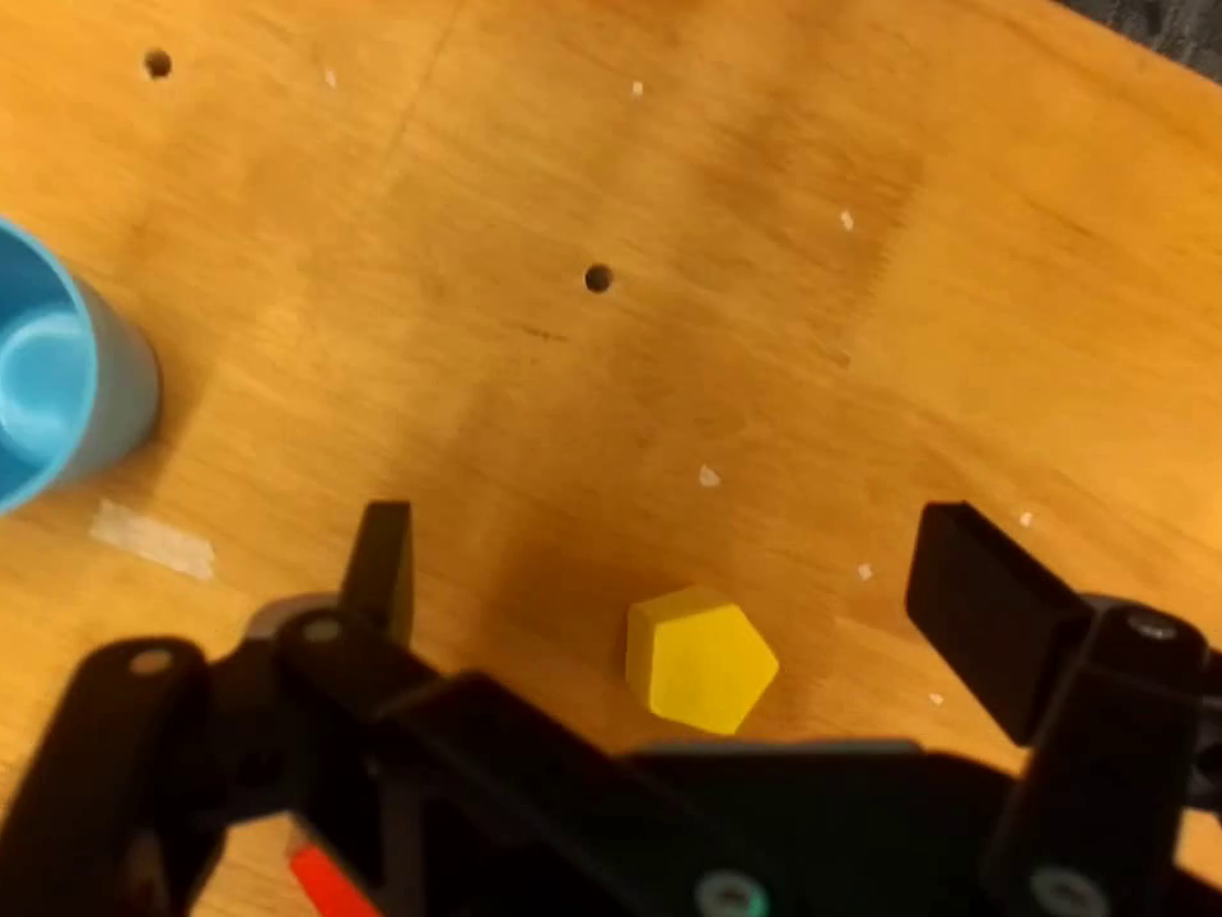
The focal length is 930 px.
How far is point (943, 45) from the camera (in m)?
0.327
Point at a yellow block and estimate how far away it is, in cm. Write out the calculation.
Pixel: (712, 670)
Edge pixels: (652, 714), (731, 601)
Size in the image = sqrt((731 - 652)^2 + (714 - 601)^2) = 138 px
Actual size: about 4.1 cm
Distance from the camera = focal length * actual size / size in the image = 930 * 4.1 / 138 = 27.6 cm
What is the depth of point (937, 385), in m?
0.324
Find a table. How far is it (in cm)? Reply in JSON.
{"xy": [451, 320], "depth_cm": 32.0}
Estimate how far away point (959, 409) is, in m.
0.324
